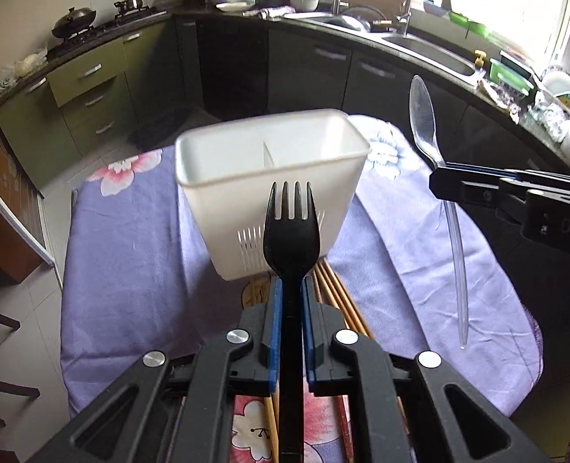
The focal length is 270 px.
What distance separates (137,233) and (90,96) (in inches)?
59.15

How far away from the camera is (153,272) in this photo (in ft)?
0.966

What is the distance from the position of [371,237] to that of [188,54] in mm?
1672

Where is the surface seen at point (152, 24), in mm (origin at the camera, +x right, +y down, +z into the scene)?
(-822, -1247, 1101)

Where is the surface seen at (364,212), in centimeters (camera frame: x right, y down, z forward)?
(10.9, -2.6, 35.7)

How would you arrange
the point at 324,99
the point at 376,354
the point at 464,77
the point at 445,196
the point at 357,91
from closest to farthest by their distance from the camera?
1. the point at 376,354
2. the point at 445,196
3. the point at 464,77
4. the point at 357,91
5. the point at 324,99

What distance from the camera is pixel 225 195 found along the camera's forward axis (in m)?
0.178

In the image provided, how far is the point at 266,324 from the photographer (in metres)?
0.088

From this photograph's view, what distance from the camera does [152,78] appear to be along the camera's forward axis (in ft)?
4.564

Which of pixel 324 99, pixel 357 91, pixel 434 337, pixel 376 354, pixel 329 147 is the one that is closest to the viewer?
pixel 376 354

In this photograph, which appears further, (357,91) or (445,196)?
(357,91)

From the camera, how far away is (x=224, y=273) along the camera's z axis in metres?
0.276

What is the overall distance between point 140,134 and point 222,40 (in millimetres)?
917

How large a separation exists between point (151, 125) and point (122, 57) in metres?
0.610

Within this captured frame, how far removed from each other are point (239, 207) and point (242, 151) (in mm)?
55

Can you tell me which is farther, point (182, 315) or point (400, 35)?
point (400, 35)

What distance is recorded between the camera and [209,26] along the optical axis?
3.446ft

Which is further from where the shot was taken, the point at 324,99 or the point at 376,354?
the point at 324,99

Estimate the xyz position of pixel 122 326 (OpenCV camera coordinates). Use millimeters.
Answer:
(-185, 110, 252)

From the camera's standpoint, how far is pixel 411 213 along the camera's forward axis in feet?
1.183

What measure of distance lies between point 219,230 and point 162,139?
1.683m

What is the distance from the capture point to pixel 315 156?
0.787ft

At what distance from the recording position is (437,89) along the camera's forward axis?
596 mm
